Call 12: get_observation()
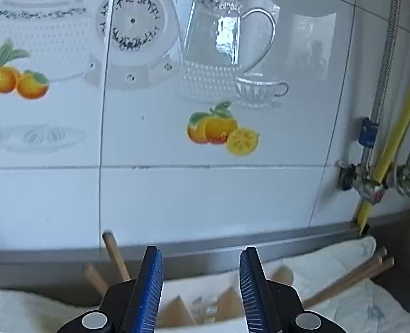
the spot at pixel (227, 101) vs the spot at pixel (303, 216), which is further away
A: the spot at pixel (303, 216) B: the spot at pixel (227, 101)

A

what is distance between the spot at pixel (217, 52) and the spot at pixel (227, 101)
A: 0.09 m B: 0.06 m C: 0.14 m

B

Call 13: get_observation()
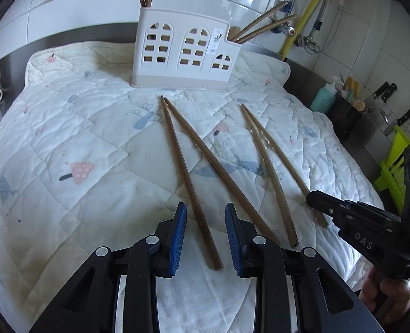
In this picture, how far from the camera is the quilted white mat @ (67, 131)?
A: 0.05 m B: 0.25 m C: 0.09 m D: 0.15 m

D

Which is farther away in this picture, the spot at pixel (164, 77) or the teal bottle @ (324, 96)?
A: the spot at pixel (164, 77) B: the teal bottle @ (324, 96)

B

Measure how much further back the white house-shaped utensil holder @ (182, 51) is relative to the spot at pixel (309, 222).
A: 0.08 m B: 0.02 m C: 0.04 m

A

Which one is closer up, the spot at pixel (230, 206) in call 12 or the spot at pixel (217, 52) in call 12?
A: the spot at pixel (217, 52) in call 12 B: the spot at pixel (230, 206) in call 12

A

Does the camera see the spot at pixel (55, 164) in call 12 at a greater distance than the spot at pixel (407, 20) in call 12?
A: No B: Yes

A

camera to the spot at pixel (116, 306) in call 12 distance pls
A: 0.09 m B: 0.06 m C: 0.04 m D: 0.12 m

A

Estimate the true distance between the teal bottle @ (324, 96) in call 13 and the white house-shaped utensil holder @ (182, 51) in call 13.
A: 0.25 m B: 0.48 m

B

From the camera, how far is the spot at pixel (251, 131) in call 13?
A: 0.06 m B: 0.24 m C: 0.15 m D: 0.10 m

B

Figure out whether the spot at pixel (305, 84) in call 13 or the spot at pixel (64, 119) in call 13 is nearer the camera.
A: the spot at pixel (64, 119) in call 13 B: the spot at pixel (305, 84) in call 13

A

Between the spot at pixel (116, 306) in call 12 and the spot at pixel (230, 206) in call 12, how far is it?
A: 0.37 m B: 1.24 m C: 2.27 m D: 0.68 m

A

